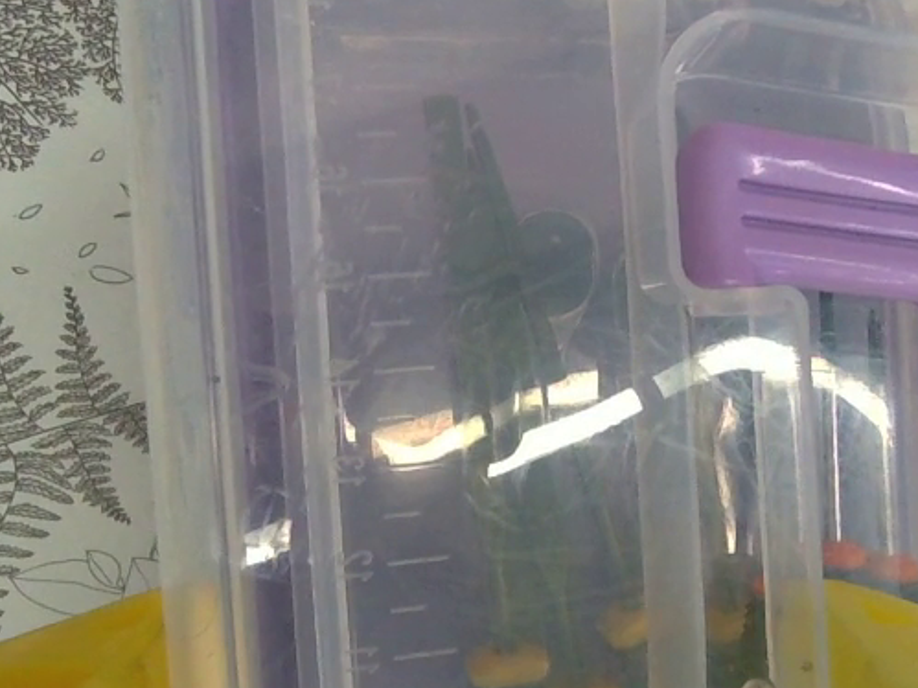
What vertical jog, in the gripper's frame, puts the fingertips in line with the purple handle @ (900, 230)?
=> Looks like 41 mm up.
How much approach distance remains between the fingertips and the purple handle @ (900, 230)?
=> I'd say 42 mm.
How far left or right should I steer the arm to line up with the purple handle @ (900, 230)?
=> It comes to 63 mm right.
